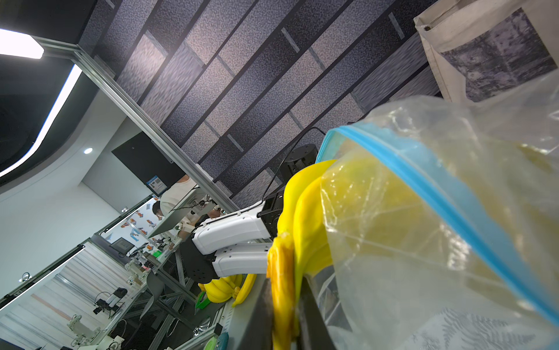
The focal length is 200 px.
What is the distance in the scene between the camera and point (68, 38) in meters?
0.558

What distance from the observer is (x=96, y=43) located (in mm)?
581

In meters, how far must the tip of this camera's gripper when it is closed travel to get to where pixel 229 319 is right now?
0.734

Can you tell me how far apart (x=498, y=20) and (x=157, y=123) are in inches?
32.84

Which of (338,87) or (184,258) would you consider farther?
(338,87)

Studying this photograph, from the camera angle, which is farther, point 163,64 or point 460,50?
point 163,64

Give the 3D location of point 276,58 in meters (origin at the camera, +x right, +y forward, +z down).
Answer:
(-0.018, 0.575, -0.323)

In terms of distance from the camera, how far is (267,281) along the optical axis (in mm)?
86

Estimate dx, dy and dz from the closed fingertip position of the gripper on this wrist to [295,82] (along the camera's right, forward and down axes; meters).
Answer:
(0.039, 0.501, -0.316)

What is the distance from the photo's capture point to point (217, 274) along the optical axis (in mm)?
443

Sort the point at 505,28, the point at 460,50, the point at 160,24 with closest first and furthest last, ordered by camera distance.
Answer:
the point at 505,28, the point at 460,50, the point at 160,24

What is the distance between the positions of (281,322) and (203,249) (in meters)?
0.399

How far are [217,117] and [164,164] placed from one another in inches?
13.07

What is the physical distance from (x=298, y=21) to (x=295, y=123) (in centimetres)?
25.9

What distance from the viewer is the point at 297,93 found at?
23.90 inches

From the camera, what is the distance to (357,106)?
2.011ft

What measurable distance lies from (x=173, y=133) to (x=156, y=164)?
19.0 cm

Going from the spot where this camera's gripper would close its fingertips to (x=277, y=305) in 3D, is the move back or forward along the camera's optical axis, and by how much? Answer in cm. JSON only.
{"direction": "back", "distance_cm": 2.5}

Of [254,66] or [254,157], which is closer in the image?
[254,66]

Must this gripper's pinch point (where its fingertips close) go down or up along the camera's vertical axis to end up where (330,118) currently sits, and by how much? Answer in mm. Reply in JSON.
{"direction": "up", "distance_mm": 225}

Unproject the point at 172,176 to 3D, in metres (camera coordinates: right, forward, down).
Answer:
(-0.457, 0.815, 0.001)

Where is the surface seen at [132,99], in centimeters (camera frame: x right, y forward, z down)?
(-49.0, 63.6, -23.3)

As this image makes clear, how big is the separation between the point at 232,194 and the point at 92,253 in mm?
2785

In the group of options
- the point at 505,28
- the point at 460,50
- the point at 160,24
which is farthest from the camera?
the point at 160,24

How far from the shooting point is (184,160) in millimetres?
685

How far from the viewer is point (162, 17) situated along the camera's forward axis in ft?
1.800

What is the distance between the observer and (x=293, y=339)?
0.201 feet
